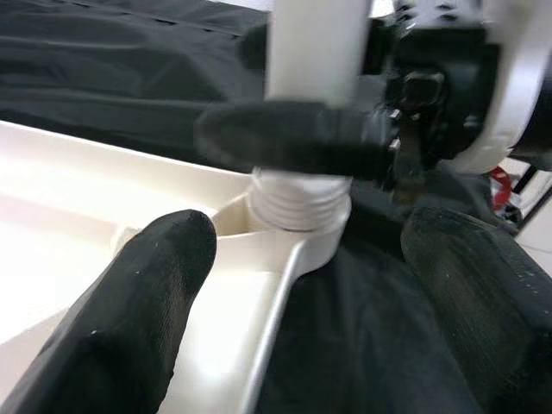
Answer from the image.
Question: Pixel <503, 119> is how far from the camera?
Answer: 110 millimetres

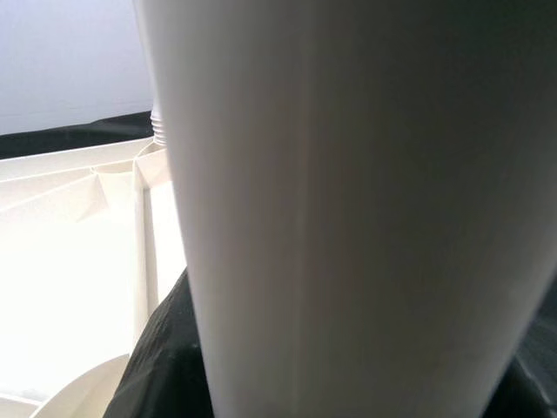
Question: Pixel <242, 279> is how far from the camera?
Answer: 56 millimetres

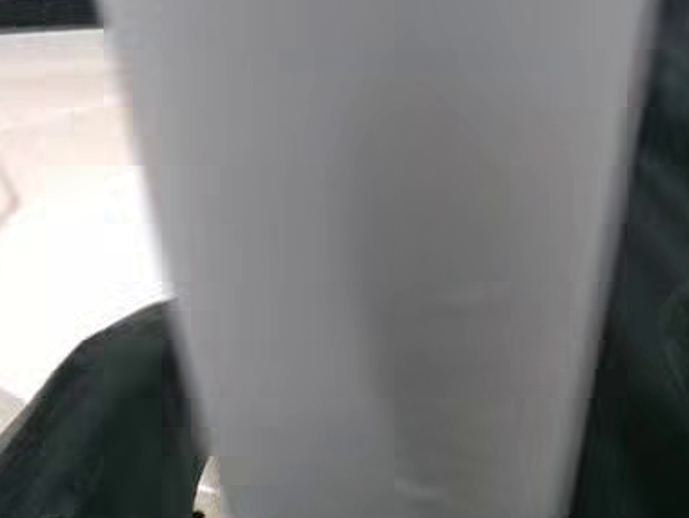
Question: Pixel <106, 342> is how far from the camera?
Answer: 78 millimetres

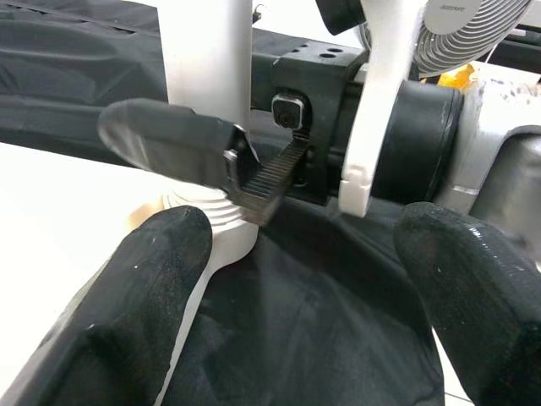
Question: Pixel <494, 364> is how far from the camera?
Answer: 61 millimetres

